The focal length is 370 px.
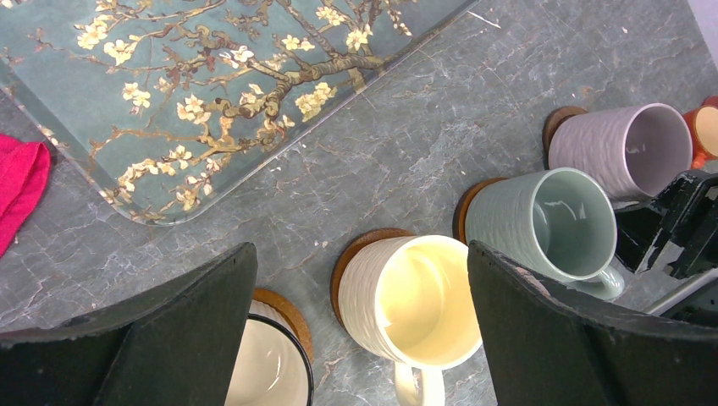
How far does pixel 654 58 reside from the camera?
0.49 meters

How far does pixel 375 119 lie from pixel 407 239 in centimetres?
15.0

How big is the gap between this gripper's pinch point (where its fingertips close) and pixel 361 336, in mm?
154

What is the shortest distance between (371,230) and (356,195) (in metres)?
0.04

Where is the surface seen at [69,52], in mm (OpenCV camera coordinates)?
(-234, -120, 288)

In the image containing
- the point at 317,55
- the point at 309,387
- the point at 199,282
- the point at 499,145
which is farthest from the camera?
the point at 499,145

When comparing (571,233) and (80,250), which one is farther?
(571,233)

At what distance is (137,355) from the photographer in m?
0.07

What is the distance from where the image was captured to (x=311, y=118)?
33.9 cm

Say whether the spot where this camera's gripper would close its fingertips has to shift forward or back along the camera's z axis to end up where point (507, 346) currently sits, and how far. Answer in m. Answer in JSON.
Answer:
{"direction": "back", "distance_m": 0.042}

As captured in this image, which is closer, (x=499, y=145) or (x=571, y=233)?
(x=571, y=233)

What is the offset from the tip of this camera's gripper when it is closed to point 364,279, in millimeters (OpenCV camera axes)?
(2, 36, 117)

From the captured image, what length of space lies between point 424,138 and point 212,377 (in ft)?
1.02

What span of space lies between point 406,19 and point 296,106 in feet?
0.51

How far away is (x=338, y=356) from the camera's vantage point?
31.8cm

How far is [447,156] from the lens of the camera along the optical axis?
0.38m

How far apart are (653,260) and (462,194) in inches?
6.89

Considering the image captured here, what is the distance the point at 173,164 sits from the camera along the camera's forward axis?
0.30 m

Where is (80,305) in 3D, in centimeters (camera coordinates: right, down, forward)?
(-21.2, 7.6, 27.0)

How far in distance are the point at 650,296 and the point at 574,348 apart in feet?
1.54

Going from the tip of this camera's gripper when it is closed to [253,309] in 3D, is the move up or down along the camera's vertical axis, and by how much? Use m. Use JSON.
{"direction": "down", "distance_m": 0.046}

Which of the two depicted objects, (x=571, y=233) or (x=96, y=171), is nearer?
(x=96, y=171)

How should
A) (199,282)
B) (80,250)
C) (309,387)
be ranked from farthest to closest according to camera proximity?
(80,250)
(309,387)
(199,282)

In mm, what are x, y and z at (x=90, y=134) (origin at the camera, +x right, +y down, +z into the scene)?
(-215, -55, 284)

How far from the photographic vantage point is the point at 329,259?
328 millimetres

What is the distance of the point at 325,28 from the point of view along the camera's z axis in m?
0.35

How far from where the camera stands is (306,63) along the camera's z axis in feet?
1.12
